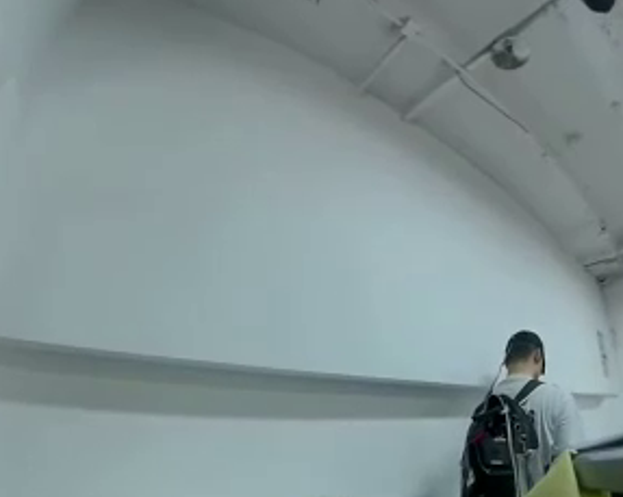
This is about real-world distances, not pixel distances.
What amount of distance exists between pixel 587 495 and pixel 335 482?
3.529 ft

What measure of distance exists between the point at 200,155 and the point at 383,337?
0.925 meters

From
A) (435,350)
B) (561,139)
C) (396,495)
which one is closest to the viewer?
(396,495)

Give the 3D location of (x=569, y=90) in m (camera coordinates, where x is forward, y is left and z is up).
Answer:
(1.848, -1.642, 1.171)

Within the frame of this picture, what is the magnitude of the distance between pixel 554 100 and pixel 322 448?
255.5 cm

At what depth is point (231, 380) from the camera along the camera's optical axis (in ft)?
3.237

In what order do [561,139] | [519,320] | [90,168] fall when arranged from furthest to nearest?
[561,139] → [519,320] → [90,168]

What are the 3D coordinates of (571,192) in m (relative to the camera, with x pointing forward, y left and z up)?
(2.285, -2.052, 0.582)

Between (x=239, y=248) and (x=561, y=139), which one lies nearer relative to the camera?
(x=239, y=248)

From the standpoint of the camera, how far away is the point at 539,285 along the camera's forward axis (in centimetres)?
222.0

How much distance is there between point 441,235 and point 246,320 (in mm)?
1191

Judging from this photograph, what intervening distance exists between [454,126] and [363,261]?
1371mm

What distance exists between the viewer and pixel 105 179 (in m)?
0.928

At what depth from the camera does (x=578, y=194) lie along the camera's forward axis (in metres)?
2.251

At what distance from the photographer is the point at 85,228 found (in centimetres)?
83.8

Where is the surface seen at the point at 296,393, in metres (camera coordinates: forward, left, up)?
(1.071, 0.059, -0.506)

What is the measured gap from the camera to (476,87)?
1697 millimetres

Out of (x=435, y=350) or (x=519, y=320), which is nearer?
(x=435, y=350)

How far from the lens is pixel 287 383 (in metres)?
1.074

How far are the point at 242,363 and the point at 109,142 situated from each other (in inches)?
31.82

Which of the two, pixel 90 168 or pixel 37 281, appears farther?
pixel 90 168

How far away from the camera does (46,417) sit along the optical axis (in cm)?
68.5

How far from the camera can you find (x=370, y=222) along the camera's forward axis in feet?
4.694
